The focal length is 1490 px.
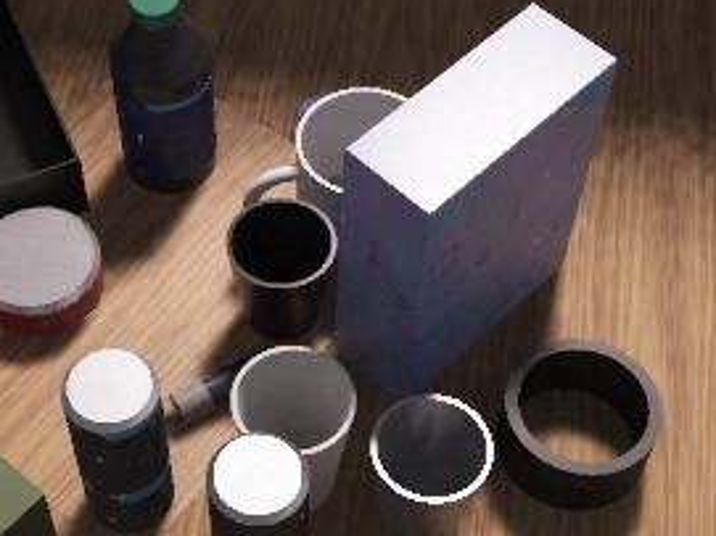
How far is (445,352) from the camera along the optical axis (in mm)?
931

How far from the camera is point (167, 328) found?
0.960m

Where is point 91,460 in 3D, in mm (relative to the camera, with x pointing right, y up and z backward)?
(-145, -105, -802)

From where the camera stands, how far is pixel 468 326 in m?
0.933

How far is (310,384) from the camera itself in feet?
2.832

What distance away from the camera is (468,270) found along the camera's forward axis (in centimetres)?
86.9

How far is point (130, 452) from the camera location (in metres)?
0.793

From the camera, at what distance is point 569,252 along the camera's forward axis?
100.8 centimetres

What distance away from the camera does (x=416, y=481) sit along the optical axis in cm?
90.2

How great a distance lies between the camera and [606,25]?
3.694 feet

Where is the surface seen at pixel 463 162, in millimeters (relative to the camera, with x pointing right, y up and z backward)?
(55, 55, -791)
